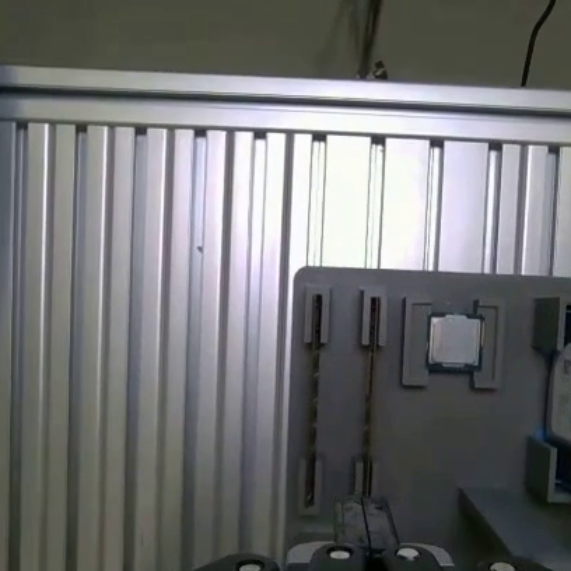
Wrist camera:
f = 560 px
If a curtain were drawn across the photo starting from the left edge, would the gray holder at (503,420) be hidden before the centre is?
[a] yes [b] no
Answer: [b]
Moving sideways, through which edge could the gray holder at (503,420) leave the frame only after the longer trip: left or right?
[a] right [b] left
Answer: [b]
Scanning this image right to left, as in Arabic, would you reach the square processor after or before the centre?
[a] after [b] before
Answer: [b]
